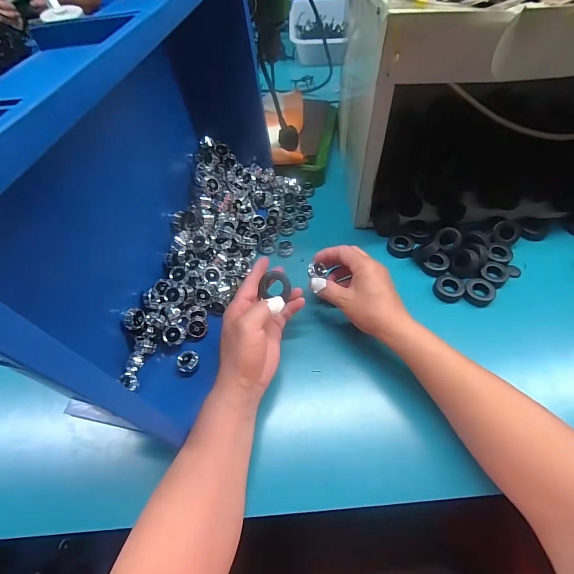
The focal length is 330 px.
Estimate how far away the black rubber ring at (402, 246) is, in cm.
48.5
